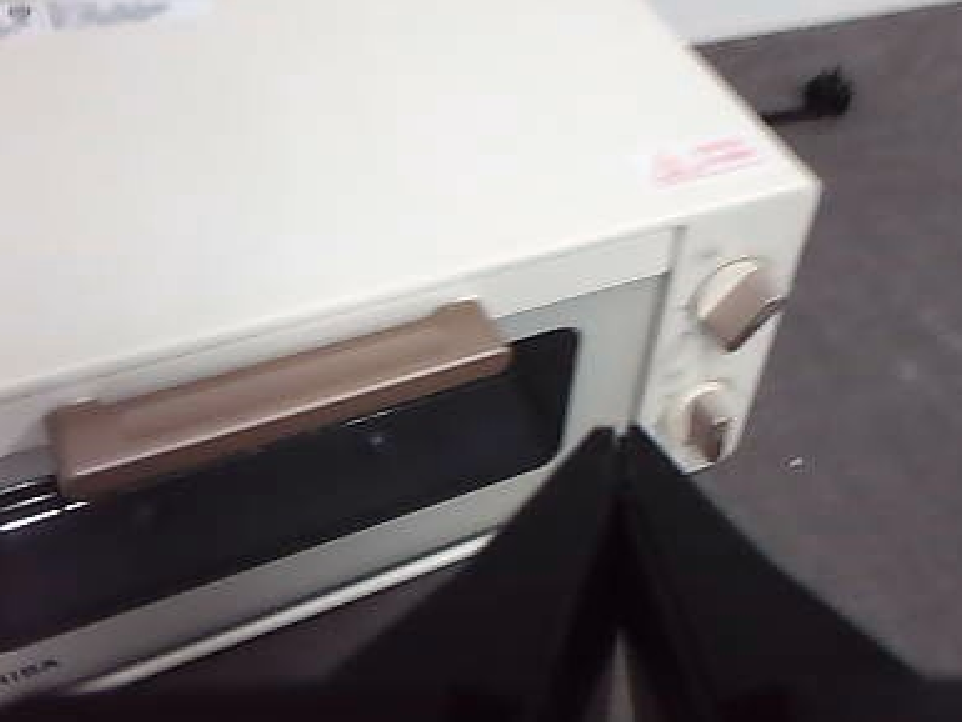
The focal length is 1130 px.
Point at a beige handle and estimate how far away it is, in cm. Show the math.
Location: (276, 398)
Edges: (54, 459), (503, 340)
Apparent size = √((503 - 54)² + (459 - 340)²) = 465 px
Actual size ≈ 13.2 cm
Depth = focal length × actual size / apparent size = 1130 × 13.2 / 465 = 32.1 cm
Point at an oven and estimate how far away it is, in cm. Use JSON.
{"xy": [251, 161], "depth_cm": 39.9}
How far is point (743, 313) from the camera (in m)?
0.45
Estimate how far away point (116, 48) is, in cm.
44.0
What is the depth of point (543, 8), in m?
0.50
